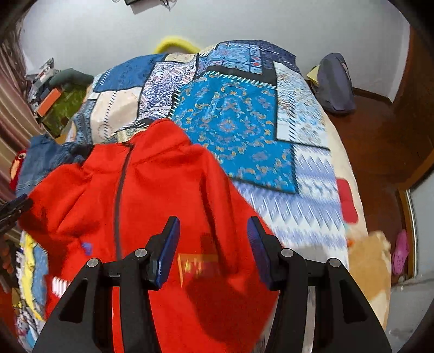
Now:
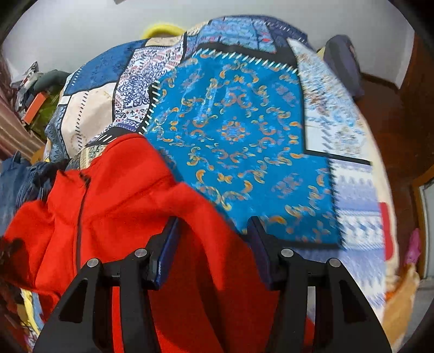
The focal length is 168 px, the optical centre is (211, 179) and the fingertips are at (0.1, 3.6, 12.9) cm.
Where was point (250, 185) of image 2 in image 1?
[235, 153]
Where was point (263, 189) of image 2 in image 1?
[243, 156]
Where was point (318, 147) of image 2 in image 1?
[285, 136]
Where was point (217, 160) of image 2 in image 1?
[216, 140]
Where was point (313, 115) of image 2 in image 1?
[283, 117]
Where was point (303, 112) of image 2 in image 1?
[276, 115]
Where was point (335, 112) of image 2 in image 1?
[301, 115]
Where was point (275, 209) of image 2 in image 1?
[249, 166]
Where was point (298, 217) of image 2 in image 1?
[264, 172]
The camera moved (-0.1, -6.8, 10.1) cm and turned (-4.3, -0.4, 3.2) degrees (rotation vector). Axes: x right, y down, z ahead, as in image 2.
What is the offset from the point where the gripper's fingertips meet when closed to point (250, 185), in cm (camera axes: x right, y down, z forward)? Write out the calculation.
In image 1: (235, 153)
Lens distortion: small
Without the rotation = (235, 153) rotated by (4.3, 0.4, -3.2) degrees = (235, 139)
Disparity in y = 139 − 185 = -46 px
Pixels from centre = 139 − 179 = -40 px
Depth = (focal length × move down − pixels from centre × move ahead) ÷ disparity = (168 × (-6.8) − (-40) × 10.1) ÷ (-46) = (-1142.4 − (-404)) ÷ (-46) = -738.4 ÷ (-46) = 16.1 cm
Right of the camera = (x − centre x) × depth ÷ focal length = (250 − 211) × 16.1 ÷ 168 = 3.7 cm
Down from the camera = (y − centre y) × depth ÷ focal length = (185 − 179) × 16.1 ÷ 168 = 0.6 cm
Offset = (right, down, depth) − fingertips = (3.7, 0.6, 16.1) − (0.1, 3.6, 12.9) = (3.6, -3.0, 3.2) cm
If I closed now, would that point be between the fingertips? no
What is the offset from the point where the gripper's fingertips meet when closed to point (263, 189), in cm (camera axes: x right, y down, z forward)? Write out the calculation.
In image 1: (243, 156)
Lens distortion: small
Without the rotation = (243, 156) rotated by (4.3, 0.4, -3.2) degrees = (243, 141)
Disparity in y = 141 − 189 = -48 px
Pixels from centre = 141 − 179 = -38 px
Depth = (focal length × move down − pixels from centre × move ahead) ÷ disparity = (168 × (-6.8) − (-38) × 10.1) ÷ (-48) = (-1142.4 − (-383.8)) ÷ (-48) = -758.6 ÷ (-48) = 15.8 cm
Right of the camera = (x − centre x) × depth ÷ focal length = (263 − 211) × 15.8 ÷ 168 = 4.9 cm
Down from the camera = (y − centre y) × depth ÷ focal length = (189 − 179) × 15.8 ÷ 168 = 0.9 cm
Offset = (right, down, depth) − fingertips = (4.9, 0.9, 15.8) − (0.1, 3.6, 12.9) = (4.8, -2.7, 2.9) cm
If I closed now, would that point be between the fingertips? no
